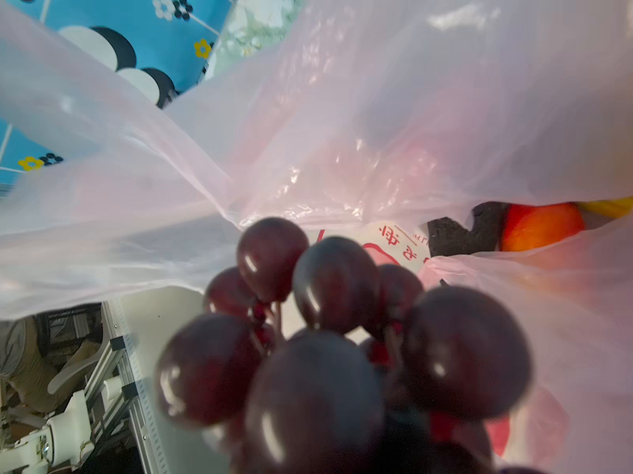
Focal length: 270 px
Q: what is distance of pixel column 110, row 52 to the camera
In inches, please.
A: About 16.1 in.
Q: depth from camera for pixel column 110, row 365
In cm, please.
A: About 61.5 cm.
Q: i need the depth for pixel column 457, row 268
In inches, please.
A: About 7.8 in.
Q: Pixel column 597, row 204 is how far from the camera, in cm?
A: About 17.4 cm.
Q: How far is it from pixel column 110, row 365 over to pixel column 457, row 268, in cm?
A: About 76.3 cm.
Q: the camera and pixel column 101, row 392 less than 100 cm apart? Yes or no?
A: Yes.
